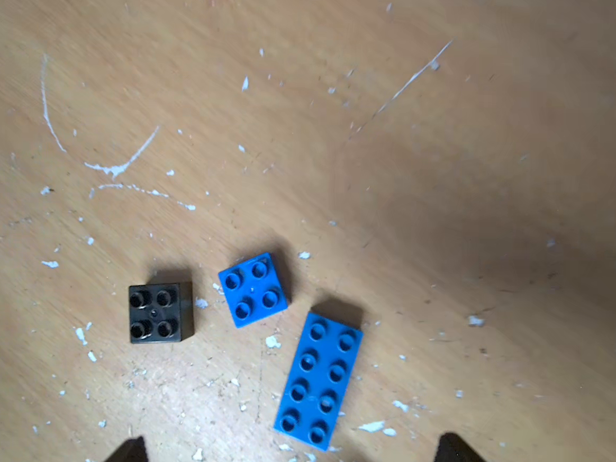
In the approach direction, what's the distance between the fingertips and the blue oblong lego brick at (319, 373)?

83 mm forward.

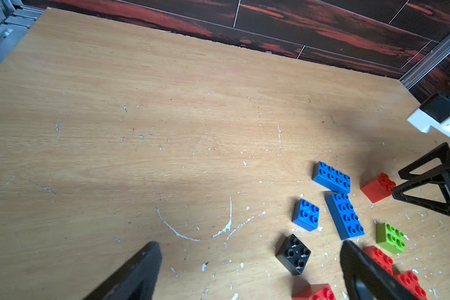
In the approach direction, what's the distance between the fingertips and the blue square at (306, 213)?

131 mm forward.

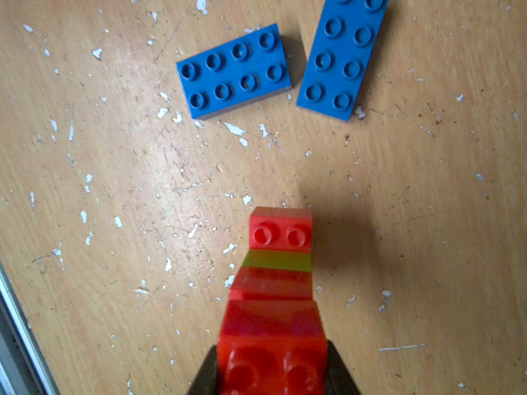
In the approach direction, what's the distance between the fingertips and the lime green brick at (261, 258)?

36 mm forward.

